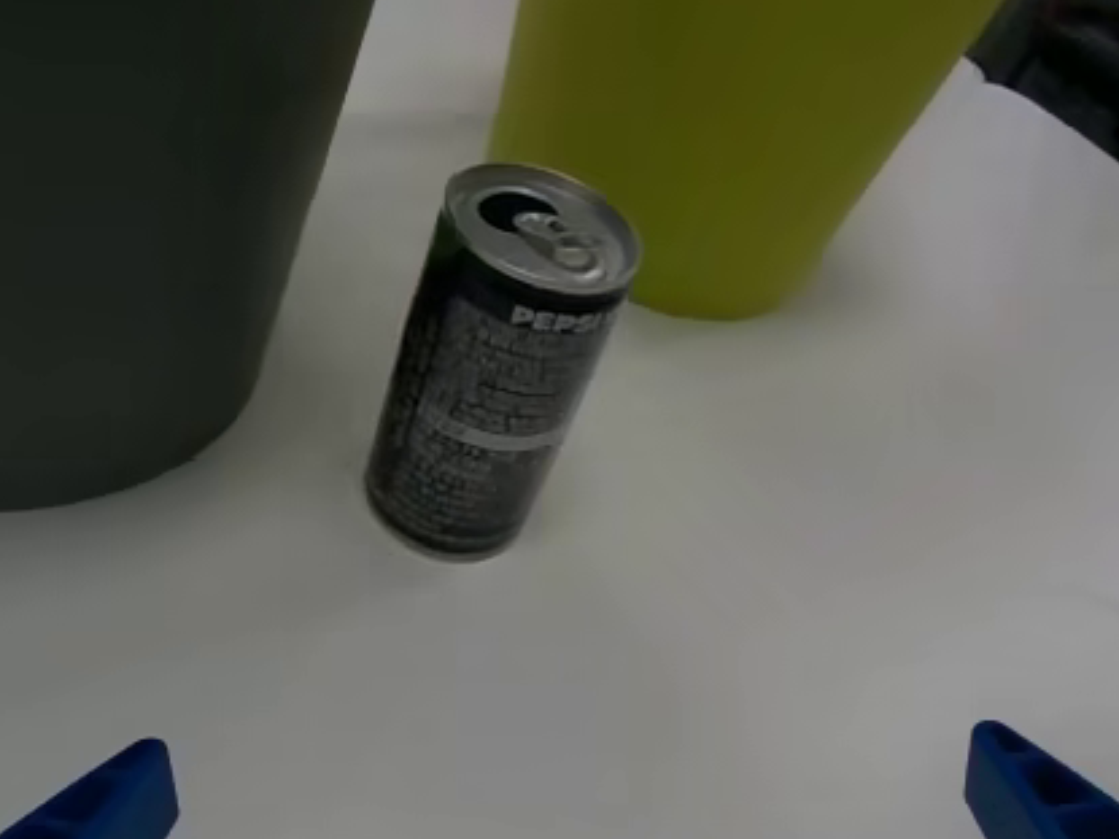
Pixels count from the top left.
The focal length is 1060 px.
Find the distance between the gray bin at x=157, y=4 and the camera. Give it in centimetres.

19.2 cm.

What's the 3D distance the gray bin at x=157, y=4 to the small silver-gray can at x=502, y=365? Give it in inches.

4.4 in.

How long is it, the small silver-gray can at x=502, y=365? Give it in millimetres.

115 mm.

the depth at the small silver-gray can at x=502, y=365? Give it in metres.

0.267 m.

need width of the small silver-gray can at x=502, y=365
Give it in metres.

0.050 m.

